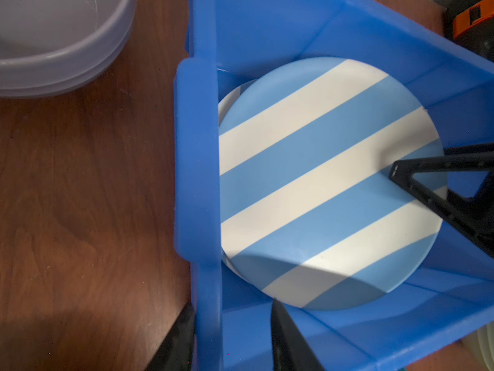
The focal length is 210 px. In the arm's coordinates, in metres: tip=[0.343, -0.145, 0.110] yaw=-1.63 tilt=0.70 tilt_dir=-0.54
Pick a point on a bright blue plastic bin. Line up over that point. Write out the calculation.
Bright blue plastic bin: pixel (247, 36)
Spot straight below the gripper: (192, 269)
Gap right in the picture: about 0.029 m
Gap up in the picture: about 0.178 m
Picture right, in the arm's axes = (cos(yaw), sin(yaw)) = (cos(-1.63), sin(-1.63)) = (-0.059, -0.998)
Picture up, in the arm's axes = (-sin(yaw), cos(yaw)) = (0.998, -0.059)
Move = gap right * picture right + gap up * picture up = 0.029 * (-0.059, -0.998) + 0.178 * (0.998, -0.059) = (0.176, -0.039) m
Target = tip + move = (0.343, -0.145) + (0.176, -0.039) = (0.519, -0.184) m
Length of the move = sqrt(0.176^2 + (-0.039)^2) = 0.180 m
Lined up before moving (within 0.02 m)? 0.180 >= 0.02, so no
